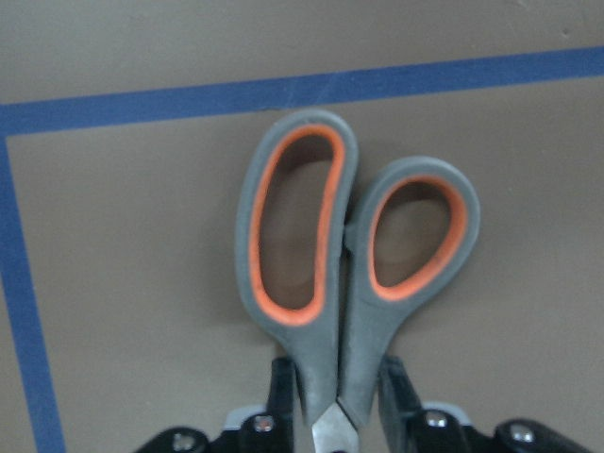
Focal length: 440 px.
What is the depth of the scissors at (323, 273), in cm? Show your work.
Real span ~ 6.4 cm
Edge pixels: (236, 224), (403, 319)
Span in the image = sqrt((403 - 236)**2 + (319 - 224)**2) = 192 px
Distance = focal length * real span / span in the image = 440 * 6.4 / 192 = 14.7 cm
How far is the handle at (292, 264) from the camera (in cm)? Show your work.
Real span ~ 3.4 cm
Edge pixels: (236, 259), (338, 268)
Span in the image = sqrt((338 - 236)**2 + (268 - 259)**2) = 102 px
Distance = focal length * real span / span in the image = 440 * 3.4 / 102 = 14.7 cm
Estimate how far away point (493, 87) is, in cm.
15.0
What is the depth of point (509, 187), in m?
0.154
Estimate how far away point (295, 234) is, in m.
0.150
